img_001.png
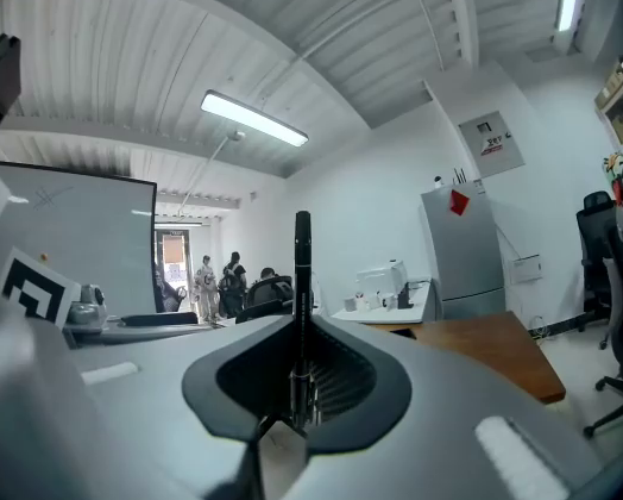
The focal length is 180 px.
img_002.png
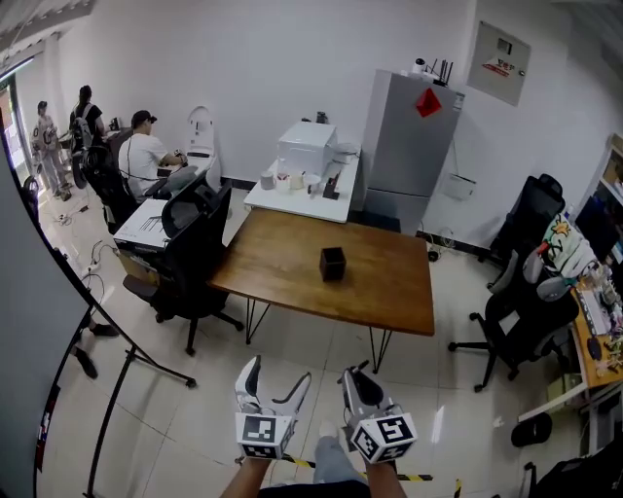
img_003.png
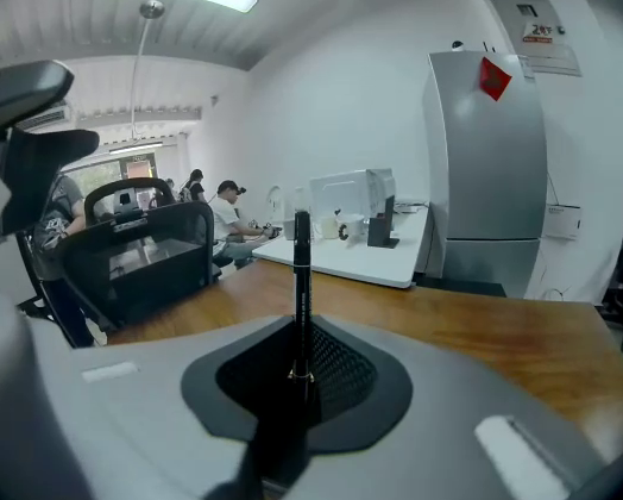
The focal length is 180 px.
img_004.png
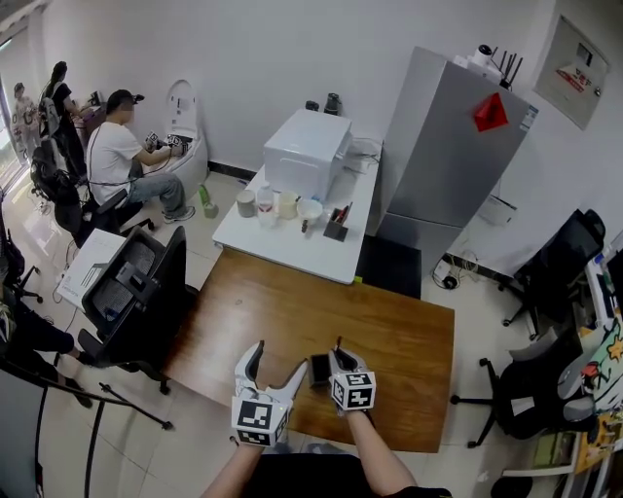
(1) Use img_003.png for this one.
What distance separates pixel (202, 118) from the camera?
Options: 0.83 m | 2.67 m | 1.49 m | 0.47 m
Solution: 2.67 m
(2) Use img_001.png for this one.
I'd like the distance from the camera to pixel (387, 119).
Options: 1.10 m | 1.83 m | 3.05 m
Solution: 1.83 m
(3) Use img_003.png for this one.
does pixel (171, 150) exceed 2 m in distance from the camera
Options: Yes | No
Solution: Yes
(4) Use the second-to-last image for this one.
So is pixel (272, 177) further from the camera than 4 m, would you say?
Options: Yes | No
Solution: No
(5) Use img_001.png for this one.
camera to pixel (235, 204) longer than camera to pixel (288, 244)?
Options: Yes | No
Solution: Yes
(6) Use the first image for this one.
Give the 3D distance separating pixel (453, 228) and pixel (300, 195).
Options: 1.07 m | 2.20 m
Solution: 2.20 m
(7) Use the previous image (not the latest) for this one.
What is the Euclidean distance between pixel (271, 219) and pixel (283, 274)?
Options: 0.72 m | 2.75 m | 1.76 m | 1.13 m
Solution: 1.76 m
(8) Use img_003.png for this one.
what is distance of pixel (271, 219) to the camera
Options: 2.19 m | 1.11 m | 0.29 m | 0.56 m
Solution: 2.19 m
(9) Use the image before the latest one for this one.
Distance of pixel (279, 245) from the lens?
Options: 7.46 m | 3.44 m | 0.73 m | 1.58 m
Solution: 0.73 m
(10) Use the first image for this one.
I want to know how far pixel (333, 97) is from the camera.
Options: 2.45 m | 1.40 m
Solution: 1.40 m
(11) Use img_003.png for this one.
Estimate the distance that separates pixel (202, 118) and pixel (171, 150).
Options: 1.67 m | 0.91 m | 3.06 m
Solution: 1.67 m
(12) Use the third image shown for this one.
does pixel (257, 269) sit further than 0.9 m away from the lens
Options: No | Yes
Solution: No
